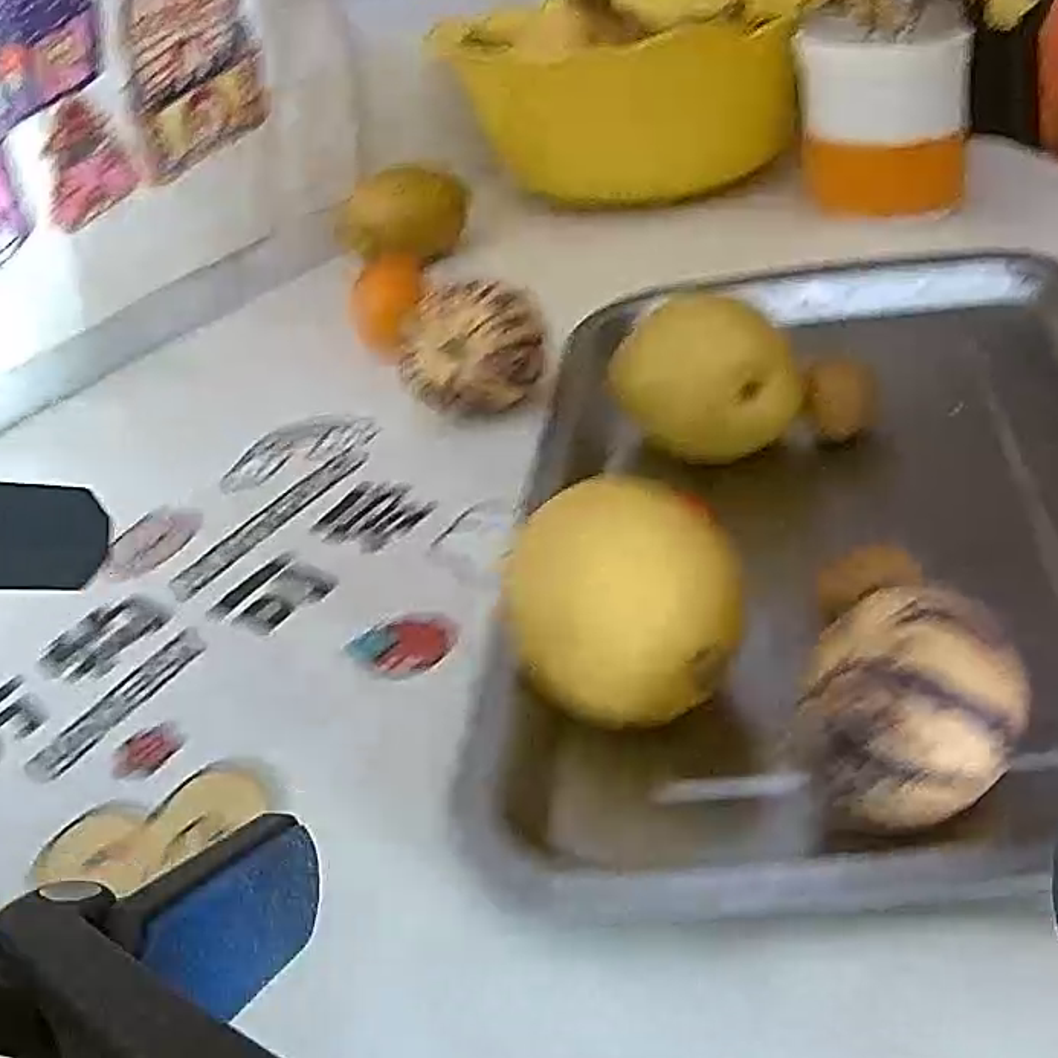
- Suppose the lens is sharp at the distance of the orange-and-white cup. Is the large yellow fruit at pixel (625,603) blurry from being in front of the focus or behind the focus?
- in front of the focus
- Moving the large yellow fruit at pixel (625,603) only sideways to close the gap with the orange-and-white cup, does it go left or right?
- right
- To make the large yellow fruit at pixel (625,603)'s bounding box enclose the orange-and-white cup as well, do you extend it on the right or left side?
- right
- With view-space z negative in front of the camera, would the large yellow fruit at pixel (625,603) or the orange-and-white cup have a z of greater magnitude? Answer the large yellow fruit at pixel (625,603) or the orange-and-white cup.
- the orange-and-white cup
